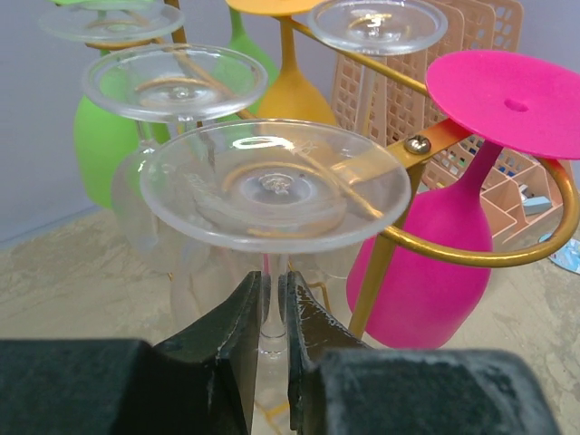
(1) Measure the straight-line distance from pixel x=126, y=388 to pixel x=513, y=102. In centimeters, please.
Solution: Roughly 16.1 centimeters
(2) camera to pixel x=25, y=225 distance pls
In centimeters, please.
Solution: Roughly 51.2 centimeters
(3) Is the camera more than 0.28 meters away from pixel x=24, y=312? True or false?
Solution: True
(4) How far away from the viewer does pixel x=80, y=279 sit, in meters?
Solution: Roughly 0.458 meters
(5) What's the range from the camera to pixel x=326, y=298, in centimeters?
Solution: Roughly 46.6 centimeters
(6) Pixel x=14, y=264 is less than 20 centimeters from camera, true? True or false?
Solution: False
